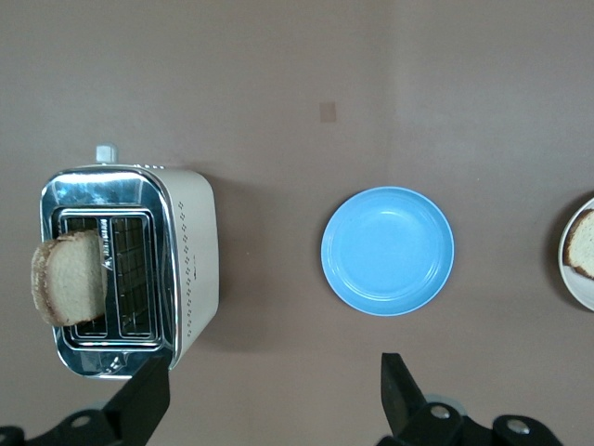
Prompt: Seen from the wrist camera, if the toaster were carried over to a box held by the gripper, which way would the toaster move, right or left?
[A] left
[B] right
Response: [B] right

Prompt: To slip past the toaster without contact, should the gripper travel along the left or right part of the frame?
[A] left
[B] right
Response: [B] right

